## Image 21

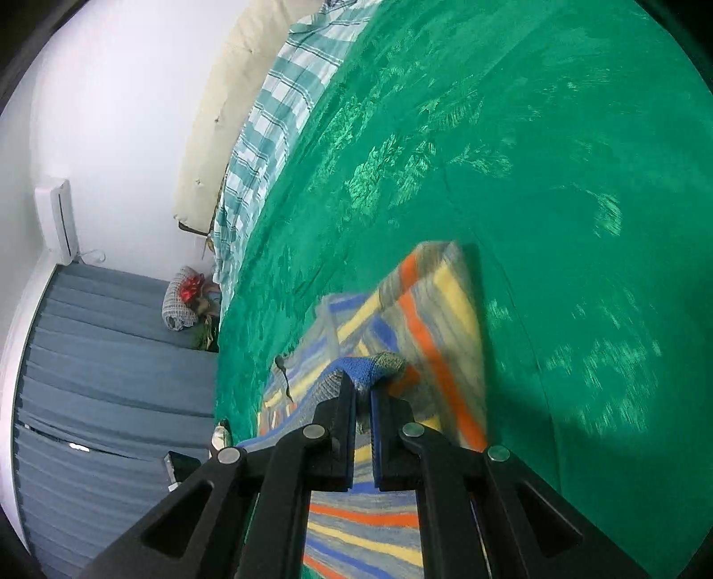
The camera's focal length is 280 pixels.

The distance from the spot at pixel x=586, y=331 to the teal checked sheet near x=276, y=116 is 1.242 meters.
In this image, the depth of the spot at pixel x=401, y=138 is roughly 0.201 meters.
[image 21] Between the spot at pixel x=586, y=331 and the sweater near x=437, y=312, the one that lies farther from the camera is the sweater near x=437, y=312.
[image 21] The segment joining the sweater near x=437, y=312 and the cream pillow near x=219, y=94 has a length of 1.560 meters.
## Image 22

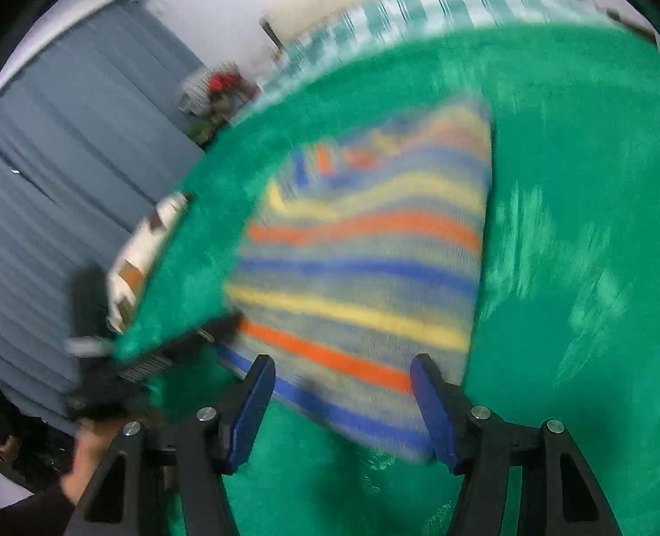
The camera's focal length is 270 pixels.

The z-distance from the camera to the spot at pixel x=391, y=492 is 0.098 meters.
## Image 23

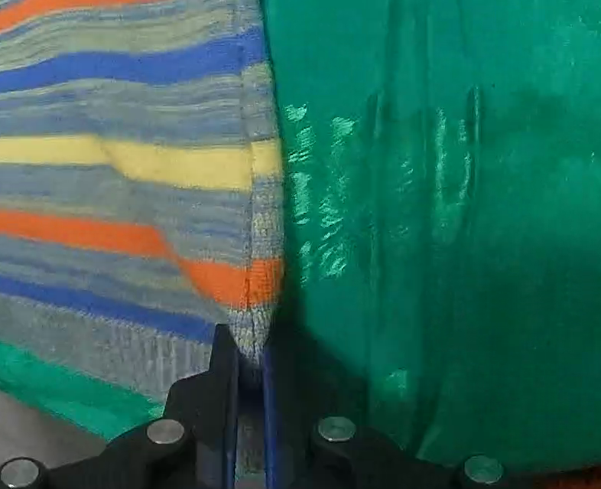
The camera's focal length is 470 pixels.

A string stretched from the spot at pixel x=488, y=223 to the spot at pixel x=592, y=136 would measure 0.034 meters.
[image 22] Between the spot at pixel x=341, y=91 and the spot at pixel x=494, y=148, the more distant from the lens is the spot at pixel x=341, y=91.
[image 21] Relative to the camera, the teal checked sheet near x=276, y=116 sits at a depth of 0.919 meters.
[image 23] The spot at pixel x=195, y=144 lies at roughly 0.119 meters from the camera.
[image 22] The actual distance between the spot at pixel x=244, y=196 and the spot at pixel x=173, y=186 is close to 1.627 meters.
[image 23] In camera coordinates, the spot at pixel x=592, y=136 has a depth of 0.096 meters.
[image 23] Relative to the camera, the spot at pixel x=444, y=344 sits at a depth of 0.113 meters.
